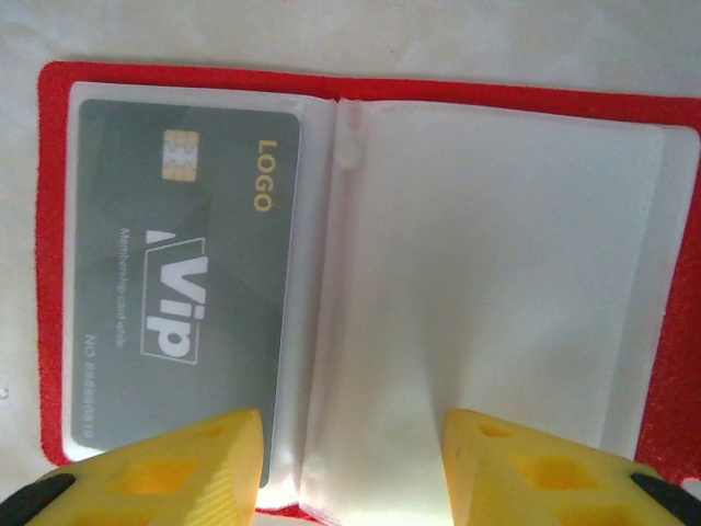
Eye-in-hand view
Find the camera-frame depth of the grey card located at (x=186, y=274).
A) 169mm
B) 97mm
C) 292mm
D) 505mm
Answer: B) 97mm
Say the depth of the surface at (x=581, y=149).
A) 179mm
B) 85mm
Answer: B) 85mm
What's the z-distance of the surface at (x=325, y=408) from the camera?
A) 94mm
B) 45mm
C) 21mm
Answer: A) 94mm
